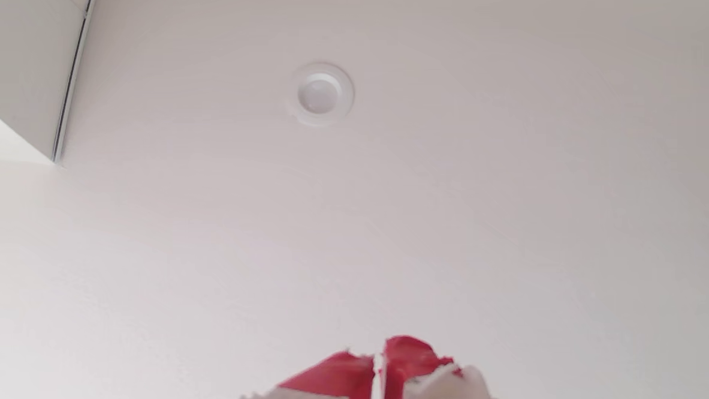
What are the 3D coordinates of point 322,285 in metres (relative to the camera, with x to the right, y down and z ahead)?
(-0.063, 0.171, 1.476)

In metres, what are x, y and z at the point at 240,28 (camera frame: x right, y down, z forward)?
(-0.249, -0.379, 1.585)

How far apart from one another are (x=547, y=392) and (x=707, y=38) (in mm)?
944

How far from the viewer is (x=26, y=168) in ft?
5.020

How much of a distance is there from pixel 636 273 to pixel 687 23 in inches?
25.23

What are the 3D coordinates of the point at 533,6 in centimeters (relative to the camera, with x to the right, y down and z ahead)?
(41.3, -44.2, 159.6)

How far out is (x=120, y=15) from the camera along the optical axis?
1.598 meters

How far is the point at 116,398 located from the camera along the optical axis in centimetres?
143.4

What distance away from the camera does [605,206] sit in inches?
59.22

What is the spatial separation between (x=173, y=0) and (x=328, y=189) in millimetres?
571

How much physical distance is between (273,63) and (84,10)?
0.467 metres

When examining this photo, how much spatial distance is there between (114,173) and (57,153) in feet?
0.501

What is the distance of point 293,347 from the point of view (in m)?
1.453

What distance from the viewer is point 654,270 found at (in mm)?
1477

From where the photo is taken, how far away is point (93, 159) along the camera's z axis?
5.025 feet

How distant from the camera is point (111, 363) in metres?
1.448

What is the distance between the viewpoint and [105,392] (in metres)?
1.437

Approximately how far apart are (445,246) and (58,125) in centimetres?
87.8
